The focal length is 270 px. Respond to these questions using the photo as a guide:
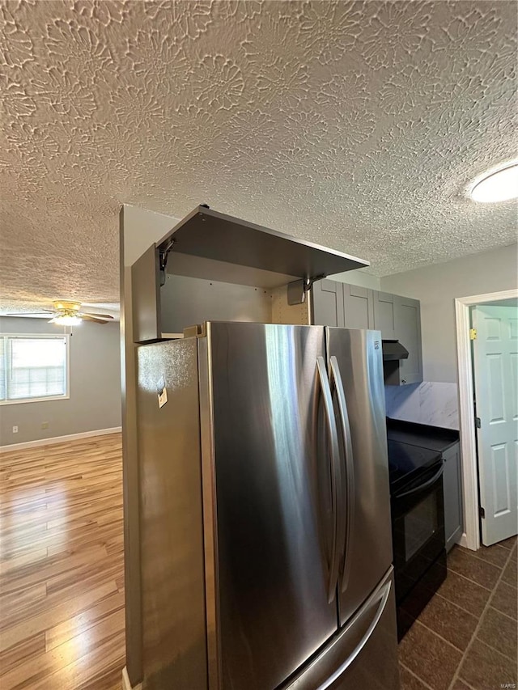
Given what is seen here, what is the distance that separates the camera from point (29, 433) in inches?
207

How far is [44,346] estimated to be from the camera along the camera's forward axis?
5.50 metres

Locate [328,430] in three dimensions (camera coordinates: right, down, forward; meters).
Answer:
(0.24, 0.30, 0.94)

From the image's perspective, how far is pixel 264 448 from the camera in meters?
0.81

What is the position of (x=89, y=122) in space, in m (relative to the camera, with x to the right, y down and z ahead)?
(-0.53, -0.69, 0.85)

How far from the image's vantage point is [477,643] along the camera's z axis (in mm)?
1566

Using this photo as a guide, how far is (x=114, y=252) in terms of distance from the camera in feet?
6.64

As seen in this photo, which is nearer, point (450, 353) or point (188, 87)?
point (188, 87)

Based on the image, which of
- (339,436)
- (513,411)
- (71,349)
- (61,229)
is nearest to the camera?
(339,436)

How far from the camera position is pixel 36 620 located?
1.79 m

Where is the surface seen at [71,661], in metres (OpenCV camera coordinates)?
(-1.07, 1.81, 1.55)

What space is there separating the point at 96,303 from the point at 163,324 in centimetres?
372

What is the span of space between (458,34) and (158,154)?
921 mm

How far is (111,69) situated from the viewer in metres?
0.68

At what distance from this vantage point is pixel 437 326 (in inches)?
101

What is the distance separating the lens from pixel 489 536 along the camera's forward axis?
2312 millimetres

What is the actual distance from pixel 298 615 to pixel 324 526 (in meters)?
0.27

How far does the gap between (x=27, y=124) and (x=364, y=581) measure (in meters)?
2.03

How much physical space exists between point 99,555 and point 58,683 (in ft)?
3.41

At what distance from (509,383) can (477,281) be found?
1025 mm

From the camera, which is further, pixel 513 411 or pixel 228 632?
pixel 513 411

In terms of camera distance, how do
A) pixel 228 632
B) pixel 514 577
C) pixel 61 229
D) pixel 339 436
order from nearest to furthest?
pixel 228 632 → pixel 339 436 → pixel 61 229 → pixel 514 577

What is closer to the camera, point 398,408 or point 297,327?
point 297,327
